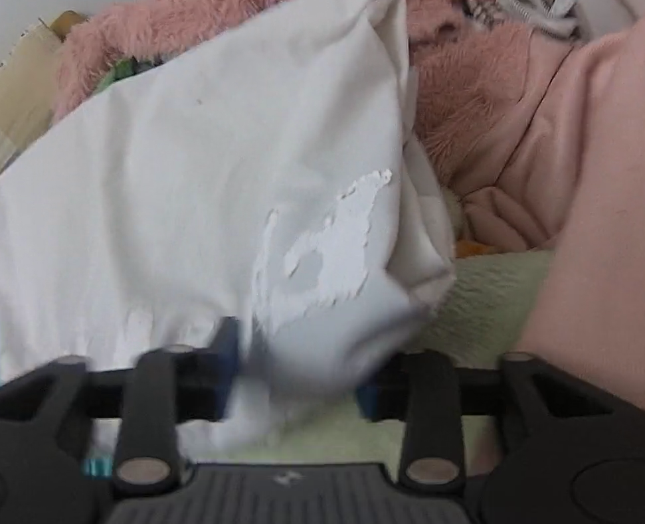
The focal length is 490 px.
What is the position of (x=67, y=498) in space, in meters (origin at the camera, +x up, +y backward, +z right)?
(-0.029, -0.049, -0.030)

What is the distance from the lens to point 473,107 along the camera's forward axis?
0.30 metres

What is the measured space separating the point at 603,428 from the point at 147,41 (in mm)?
350

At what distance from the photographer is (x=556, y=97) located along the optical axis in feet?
0.89

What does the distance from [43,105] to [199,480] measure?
3.595ft

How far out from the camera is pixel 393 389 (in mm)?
94

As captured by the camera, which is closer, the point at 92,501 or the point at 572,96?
the point at 92,501

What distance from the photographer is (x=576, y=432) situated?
0.211 ft

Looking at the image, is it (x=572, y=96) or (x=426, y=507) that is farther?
(x=572, y=96)

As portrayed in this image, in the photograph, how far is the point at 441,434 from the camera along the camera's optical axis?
7.0cm

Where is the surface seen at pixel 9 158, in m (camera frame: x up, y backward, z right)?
(0.213, -0.905, -0.679)

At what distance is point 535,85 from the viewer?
283mm

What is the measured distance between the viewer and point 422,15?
33.0cm

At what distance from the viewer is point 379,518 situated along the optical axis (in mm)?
52

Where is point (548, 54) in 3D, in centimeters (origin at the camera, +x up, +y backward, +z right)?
(13.5, -28.7, 15.5)

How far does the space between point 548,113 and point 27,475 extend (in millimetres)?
308

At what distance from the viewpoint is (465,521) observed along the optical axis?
51 mm

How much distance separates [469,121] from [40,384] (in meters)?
0.29

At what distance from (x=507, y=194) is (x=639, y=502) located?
263mm

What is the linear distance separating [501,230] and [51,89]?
3.276 feet
